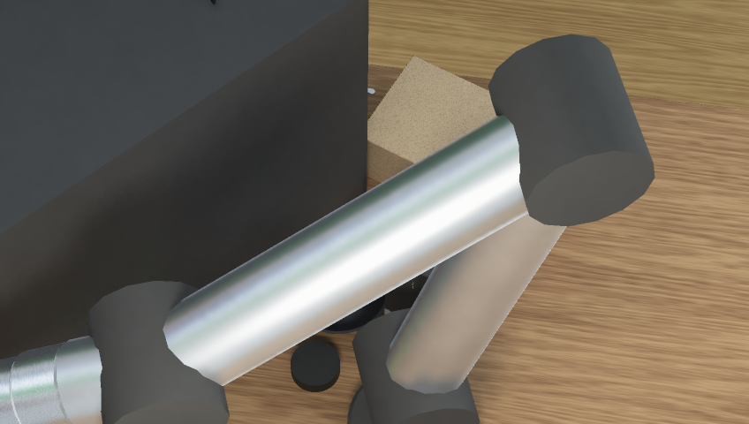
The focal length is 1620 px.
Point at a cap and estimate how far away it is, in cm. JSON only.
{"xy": [315, 367], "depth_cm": 165.2}
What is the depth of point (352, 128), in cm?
164.5
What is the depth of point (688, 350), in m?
1.684
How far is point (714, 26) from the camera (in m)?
2.782
